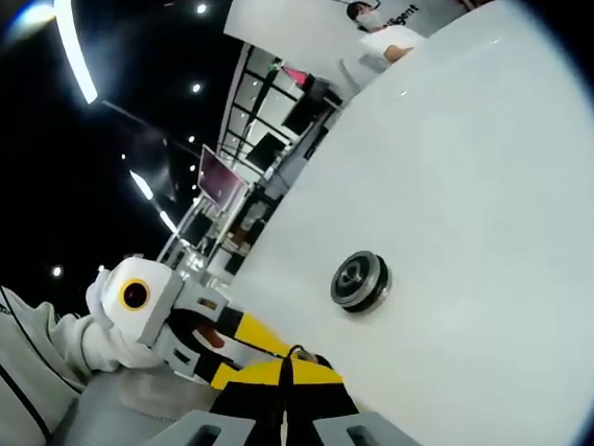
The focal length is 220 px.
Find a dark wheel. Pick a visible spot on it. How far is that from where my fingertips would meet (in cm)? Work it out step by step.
Where the fingertips would meet: pixel (290, 352), depth ≈ 12.5 cm
Dark wheel: pixel (359, 279), depth ≈ 13.1 cm
Forward = object depth − fingertip depth = 13.1 − 12.5 = 0.6 cm
Right of the fingertips ≈ 4.3 cm
Down from the fingertips ≈ -4.5 cm
Straight-line distance = √(forward² + right² + down²) = √(0.6² + 4.3² + (-4.5)²) = 6.3 cm
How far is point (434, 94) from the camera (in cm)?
19.5
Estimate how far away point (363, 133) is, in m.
0.381
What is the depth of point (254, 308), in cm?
33.2
